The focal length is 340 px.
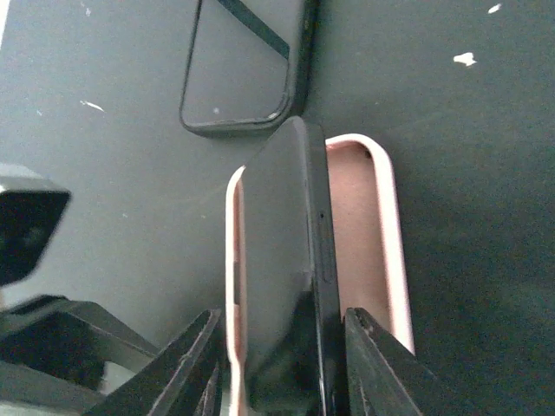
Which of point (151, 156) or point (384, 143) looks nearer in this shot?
point (384, 143)

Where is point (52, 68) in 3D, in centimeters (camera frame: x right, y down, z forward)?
(-22.9, -14.5, 34.6)

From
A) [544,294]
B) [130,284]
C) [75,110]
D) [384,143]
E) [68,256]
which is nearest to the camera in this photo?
[544,294]

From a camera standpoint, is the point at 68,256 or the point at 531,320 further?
the point at 68,256

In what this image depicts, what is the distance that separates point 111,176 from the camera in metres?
0.248

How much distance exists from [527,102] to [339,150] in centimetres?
6.4

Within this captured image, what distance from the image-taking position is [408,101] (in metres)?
0.128

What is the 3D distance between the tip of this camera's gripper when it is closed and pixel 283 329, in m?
0.010

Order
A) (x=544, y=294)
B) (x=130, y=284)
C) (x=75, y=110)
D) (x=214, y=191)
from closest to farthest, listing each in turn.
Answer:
(x=544, y=294), (x=214, y=191), (x=130, y=284), (x=75, y=110)

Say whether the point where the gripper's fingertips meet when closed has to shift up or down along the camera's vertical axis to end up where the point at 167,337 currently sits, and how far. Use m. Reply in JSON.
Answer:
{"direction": "down", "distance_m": 0.039}

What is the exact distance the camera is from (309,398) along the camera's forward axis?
8.9 centimetres

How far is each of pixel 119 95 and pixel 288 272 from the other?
0.222 meters

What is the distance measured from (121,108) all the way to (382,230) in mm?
217

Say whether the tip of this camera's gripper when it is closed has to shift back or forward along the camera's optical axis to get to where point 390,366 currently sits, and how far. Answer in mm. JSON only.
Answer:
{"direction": "back", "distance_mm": 34}

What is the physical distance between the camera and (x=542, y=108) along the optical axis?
103 mm

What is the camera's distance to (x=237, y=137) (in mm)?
178

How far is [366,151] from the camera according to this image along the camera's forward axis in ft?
0.434

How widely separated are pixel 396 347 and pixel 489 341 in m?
0.056

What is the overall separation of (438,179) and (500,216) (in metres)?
0.022

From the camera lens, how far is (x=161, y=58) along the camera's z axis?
230 millimetres

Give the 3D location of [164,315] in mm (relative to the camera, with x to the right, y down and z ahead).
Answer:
(-63, 61, 193)

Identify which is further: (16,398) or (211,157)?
(211,157)

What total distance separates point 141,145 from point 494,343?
0.718ft

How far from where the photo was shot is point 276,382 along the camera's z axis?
107 millimetres

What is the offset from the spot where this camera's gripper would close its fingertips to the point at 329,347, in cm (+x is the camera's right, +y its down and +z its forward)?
(1.2, 0.2, -0.9)

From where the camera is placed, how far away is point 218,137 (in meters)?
0.186

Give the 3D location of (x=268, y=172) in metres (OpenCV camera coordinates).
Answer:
(-0.002, -0.013, 0.127)
